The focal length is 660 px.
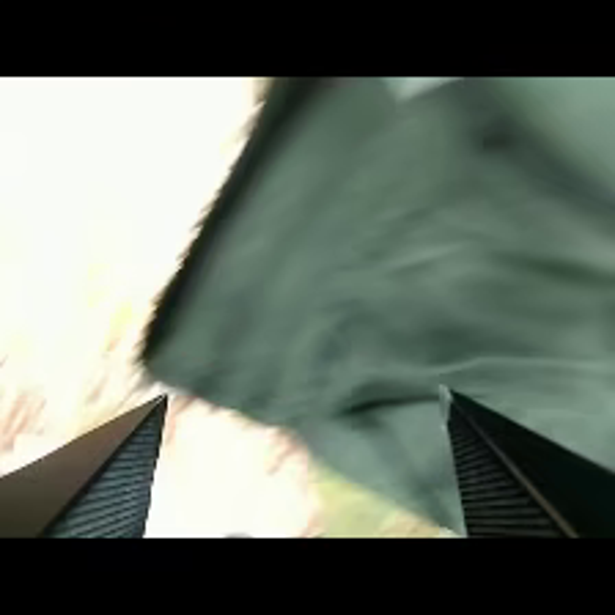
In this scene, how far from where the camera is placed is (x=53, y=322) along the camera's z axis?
22.5cm

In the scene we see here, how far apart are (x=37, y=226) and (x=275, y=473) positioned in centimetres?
13.8

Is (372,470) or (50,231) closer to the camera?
(50,231)

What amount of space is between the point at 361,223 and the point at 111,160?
92mm

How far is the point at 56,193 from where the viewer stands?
210mm

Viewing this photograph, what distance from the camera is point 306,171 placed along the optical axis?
232 mm

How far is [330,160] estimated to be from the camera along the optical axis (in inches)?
9.17

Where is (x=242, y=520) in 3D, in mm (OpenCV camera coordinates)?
(-19, 87, 282)

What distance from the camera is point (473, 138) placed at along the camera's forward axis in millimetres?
247

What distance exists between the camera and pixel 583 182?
0.888ft

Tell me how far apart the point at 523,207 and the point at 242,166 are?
0.386 feet

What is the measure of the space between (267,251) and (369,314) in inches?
2.04

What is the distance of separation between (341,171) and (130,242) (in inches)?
3.09

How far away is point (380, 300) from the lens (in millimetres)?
262

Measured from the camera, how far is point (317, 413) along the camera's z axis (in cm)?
27.3

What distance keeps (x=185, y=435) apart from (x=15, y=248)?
0.311 feet

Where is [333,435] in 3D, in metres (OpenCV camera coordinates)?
(0.020, 0.050, 0.280)

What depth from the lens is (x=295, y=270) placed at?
0.805ft

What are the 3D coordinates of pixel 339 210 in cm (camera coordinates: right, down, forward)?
(1.9, -4.0, 24.1)
